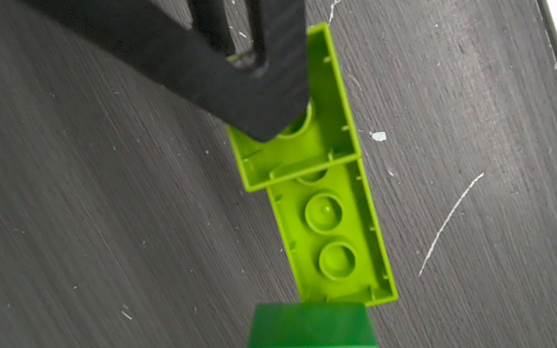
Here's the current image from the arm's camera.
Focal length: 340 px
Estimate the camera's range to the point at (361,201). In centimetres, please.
10.6
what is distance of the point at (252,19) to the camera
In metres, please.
0.071
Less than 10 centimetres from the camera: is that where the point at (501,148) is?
no
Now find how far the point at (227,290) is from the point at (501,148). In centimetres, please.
21.3
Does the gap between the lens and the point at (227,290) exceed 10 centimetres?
yes
